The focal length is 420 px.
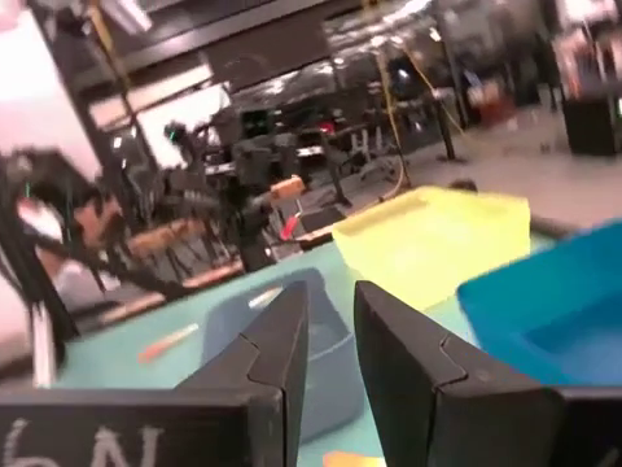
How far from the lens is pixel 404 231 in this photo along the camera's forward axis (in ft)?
2.158

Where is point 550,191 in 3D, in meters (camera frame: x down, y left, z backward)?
(-0.255, -1.441, -2.561)

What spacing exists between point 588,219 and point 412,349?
96.30 inches

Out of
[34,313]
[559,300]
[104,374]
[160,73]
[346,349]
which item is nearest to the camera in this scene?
[346,349]

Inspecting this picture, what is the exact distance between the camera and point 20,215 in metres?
0.694

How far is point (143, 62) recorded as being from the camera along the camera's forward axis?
298.4 cm

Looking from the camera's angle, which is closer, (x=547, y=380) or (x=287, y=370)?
(x=287, y=370)

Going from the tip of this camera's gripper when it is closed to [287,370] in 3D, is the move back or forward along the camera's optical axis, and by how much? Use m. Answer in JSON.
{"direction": "back", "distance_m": 0.047}

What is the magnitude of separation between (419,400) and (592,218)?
2.456m

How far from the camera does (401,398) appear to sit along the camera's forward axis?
3.01 inches

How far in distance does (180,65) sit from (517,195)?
2.495 meters

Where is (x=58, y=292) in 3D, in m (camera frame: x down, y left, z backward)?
(0.107, 0.458, -0.749)

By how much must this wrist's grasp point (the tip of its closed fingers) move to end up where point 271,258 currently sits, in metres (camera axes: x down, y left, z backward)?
(0.029, 0.081, -0.668)

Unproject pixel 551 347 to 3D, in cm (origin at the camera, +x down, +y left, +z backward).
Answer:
(9.0, -19.1, -33.9)

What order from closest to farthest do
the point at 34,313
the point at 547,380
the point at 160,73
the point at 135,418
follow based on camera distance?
the point at 135,418 < the point at 547,380 < the point at 34,313 < the point at 160,73

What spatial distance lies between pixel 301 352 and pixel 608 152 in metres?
3.412

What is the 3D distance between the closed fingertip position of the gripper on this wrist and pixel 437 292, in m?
0.398

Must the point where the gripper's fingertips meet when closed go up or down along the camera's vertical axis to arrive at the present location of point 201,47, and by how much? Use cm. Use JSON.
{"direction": "up", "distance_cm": 142.2}

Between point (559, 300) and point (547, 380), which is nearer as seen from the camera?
point (547, 380)

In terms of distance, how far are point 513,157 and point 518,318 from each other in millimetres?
3384

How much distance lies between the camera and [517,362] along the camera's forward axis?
1.027 feet

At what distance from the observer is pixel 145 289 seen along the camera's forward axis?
2.522ft

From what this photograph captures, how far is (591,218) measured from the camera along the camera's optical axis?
2.106 meters

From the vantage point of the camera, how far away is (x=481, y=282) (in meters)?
0.382

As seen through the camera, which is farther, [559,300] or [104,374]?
[104,374]

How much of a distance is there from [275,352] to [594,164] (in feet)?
10.527

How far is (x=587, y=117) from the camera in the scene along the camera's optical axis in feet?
10.103
